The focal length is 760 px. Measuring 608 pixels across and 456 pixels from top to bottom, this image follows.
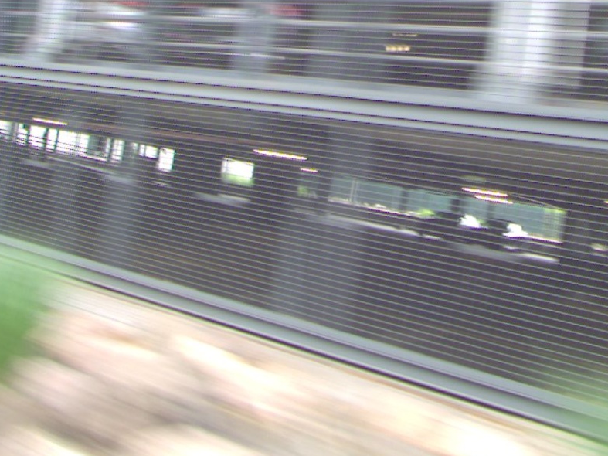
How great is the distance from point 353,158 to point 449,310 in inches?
290

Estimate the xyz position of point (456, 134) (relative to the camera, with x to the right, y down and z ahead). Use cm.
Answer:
(111, -66, 544)

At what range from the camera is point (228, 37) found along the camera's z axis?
261 inches

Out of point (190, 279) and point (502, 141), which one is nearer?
point (502, 141)

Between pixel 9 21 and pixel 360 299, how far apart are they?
6.70 meters

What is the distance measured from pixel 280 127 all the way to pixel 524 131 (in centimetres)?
258

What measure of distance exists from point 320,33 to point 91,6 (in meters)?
2.95

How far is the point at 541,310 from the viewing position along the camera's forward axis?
14378 mm

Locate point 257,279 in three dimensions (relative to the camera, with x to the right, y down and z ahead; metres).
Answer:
(-0.74, 0.81, 13.14)

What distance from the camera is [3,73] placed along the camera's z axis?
8491mm

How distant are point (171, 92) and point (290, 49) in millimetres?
1217

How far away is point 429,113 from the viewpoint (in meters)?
5.52

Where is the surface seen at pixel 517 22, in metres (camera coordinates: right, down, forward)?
(1.53, -1.41, 5.23)

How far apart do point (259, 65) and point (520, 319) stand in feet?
25.9

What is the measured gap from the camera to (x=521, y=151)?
581 centimetres

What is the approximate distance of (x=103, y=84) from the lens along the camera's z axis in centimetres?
758

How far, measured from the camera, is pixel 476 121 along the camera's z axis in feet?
17.4

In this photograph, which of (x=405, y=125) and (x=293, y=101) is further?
(x=293, y=101)

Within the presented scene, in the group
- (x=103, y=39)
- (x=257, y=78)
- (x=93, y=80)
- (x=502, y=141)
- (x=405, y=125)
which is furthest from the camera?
(x=103, y=39)

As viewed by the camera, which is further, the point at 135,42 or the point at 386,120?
the point at 135,42

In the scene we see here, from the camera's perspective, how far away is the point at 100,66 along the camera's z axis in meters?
7.94

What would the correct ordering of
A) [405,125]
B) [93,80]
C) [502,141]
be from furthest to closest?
[93,80] → [405,125] → [502,141]

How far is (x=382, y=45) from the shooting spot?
5.76 m
